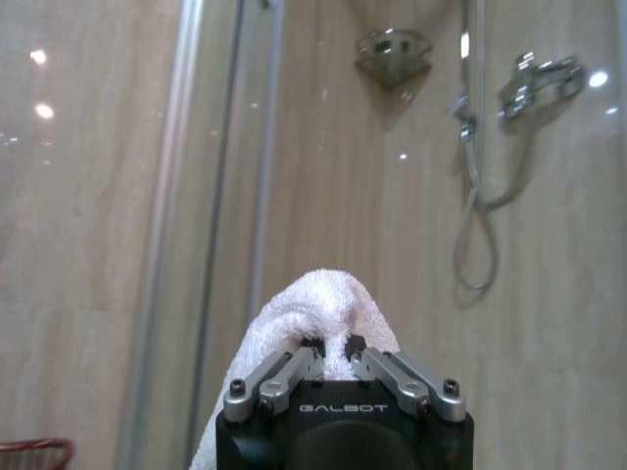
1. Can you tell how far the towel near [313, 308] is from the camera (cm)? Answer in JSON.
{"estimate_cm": 20}
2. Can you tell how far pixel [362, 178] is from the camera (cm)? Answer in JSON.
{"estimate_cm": 102}
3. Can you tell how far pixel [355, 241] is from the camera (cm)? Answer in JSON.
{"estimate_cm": 98}
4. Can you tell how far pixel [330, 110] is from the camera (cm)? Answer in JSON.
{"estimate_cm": 96}
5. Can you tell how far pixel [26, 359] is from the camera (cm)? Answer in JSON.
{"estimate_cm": 56}
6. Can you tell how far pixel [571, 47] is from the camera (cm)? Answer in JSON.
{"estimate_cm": 72}
